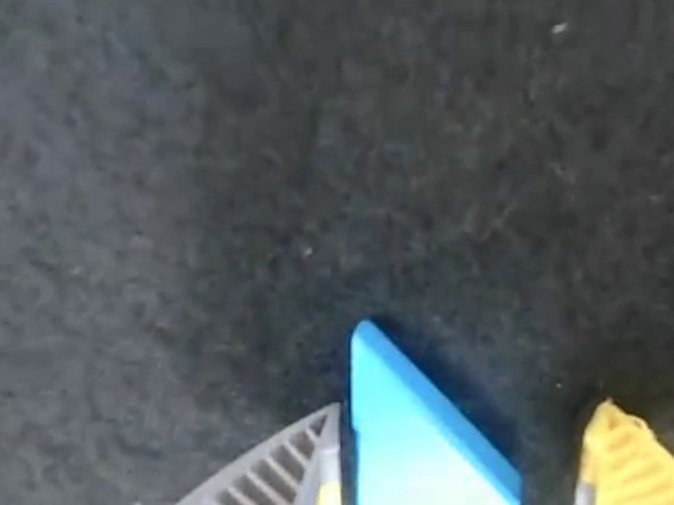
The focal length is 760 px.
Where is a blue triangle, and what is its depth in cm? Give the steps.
Location: (435, 482)
Edges: (358, 466), (510, 464)
Size in the image = √((510 − 358)² + (466 − 464)²) = 152 px
True size ≈ 2.2 cm
Depth = focal length × true size / size in the image = 760 × 2.2 / 152 = 11.0 cm
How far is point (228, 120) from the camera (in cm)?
9.5
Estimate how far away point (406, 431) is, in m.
0.106
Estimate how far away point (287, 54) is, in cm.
9.2
